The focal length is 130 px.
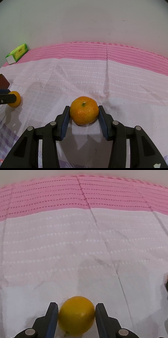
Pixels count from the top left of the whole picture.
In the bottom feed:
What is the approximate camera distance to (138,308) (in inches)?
5.70

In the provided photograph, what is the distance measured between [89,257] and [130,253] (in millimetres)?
62

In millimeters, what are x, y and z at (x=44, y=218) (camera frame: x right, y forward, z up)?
(-63, 210, 59)

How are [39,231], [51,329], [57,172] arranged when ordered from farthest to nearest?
[57,172]
[39,231]
[51,329]

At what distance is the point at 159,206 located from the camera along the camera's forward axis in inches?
10.99

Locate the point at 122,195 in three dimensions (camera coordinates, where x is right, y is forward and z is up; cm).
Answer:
(8.8, 27.7, 13.5)

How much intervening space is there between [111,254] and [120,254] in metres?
0.013

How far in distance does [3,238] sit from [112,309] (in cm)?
18.7

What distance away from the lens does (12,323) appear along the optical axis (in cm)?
11.9

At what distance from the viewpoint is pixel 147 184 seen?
0.328m

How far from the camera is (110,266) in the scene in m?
0.172

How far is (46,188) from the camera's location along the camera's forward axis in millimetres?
263

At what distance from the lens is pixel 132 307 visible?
0.145 m

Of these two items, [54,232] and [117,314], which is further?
[54,232]

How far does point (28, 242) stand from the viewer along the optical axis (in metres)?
0.181

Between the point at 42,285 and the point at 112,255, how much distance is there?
100 mm

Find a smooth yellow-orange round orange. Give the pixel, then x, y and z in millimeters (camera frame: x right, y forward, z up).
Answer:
[76,316], at (-5, 95, -48)
